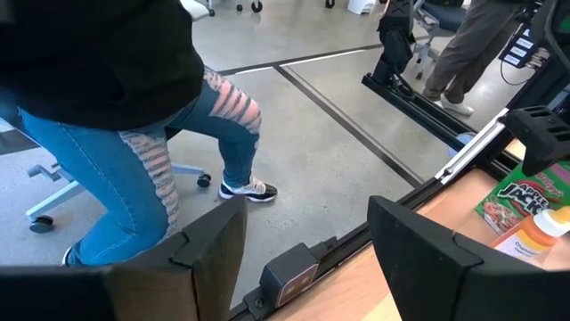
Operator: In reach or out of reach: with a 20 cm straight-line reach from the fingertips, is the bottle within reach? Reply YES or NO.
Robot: NO.
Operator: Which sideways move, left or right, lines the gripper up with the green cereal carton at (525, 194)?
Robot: right
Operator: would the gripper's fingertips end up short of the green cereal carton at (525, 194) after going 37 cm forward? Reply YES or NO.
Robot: NO.
